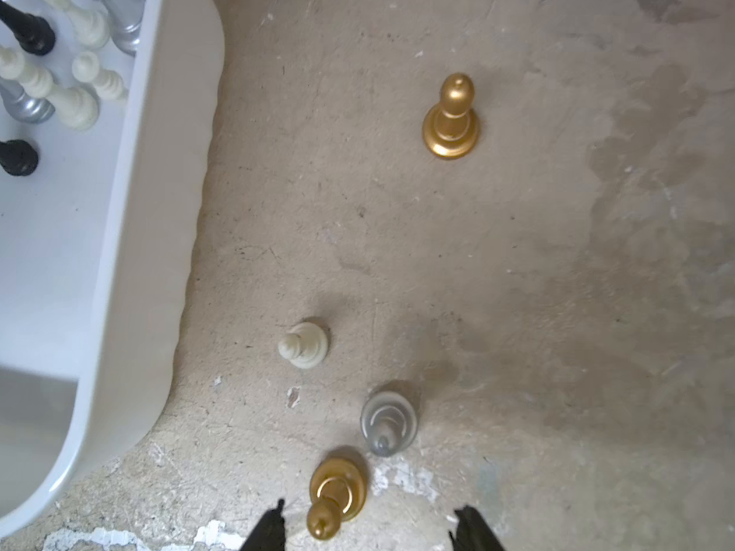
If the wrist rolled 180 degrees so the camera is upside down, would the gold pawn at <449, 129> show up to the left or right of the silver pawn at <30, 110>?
left
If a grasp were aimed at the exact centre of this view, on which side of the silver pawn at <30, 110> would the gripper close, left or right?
right
